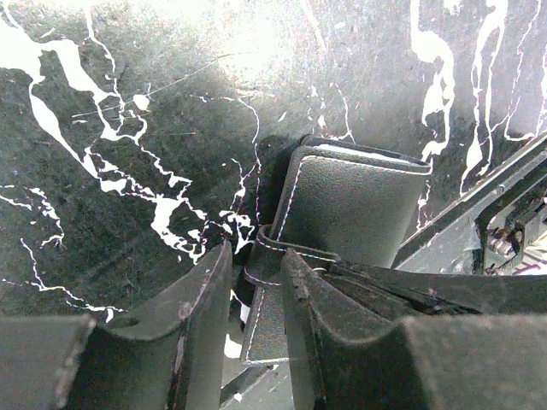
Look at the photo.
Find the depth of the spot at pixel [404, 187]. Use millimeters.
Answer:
167 millimeters
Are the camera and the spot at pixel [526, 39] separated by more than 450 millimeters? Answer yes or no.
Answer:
no
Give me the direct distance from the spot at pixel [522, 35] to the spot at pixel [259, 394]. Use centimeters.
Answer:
24.8 centimeters
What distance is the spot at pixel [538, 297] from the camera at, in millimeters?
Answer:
91 millimeters
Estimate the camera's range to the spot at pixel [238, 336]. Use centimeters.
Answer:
18.1 centimeters
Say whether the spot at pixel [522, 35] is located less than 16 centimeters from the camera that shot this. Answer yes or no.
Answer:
no
